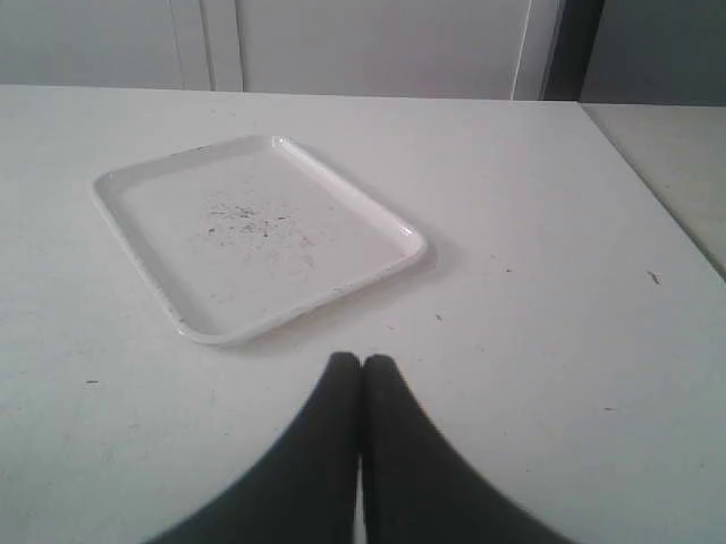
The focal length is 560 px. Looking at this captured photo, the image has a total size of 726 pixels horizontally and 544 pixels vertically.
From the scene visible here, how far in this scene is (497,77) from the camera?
3.711 ft

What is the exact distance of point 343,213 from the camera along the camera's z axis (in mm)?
472

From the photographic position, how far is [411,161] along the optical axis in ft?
1.834

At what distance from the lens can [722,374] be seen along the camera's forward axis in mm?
338

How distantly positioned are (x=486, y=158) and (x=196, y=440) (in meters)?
0.396

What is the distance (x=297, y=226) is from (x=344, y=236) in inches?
1.60

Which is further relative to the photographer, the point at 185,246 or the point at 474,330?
the point at 185,246

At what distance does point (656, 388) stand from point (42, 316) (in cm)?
38.1

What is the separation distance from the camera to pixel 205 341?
13.41 inches

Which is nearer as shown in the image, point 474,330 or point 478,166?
point 474,330

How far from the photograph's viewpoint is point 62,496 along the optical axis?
26.5cm

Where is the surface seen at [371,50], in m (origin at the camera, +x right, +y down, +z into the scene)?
(0.020, -0.389, 1.104)

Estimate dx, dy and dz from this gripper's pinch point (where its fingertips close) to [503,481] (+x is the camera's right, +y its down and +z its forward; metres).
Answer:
(0.070, 0.083, 0.156)

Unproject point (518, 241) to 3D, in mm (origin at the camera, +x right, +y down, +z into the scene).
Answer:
(126, -5, 447)

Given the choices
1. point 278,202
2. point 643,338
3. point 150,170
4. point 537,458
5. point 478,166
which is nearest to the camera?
point 537,458

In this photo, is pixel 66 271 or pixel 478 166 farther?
pixel 478 166

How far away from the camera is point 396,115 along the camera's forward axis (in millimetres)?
656

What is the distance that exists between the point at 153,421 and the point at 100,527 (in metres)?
0.058

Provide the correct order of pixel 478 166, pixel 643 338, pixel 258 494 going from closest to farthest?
pixel 258 494
pixel 643 338
pixel 478 166

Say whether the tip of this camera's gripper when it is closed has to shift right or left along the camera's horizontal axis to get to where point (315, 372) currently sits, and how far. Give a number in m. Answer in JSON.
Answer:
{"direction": "left", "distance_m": 0.026}

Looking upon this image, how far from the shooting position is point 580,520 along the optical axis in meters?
0.261

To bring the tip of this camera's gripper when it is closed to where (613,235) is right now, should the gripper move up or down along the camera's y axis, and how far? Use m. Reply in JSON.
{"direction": "up", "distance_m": 0.042}

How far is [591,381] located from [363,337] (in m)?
0.138

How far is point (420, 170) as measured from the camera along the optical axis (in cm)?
54.4

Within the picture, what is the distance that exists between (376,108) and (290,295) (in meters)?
0.354

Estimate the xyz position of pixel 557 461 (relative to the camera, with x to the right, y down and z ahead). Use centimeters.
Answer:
(9.9, 10.9, 28.6)

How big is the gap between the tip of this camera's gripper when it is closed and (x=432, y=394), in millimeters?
209
